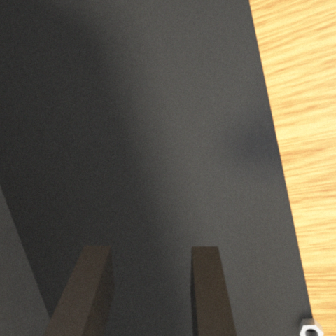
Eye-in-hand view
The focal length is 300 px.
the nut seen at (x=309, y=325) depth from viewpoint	10 inches
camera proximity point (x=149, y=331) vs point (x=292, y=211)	Point (x=292, y=211)
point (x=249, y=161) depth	10 inches
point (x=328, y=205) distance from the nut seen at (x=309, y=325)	4 inches
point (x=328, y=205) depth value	9 inches
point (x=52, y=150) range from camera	12 inches
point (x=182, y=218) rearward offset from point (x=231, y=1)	2 inches
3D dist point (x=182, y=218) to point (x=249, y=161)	3 inches
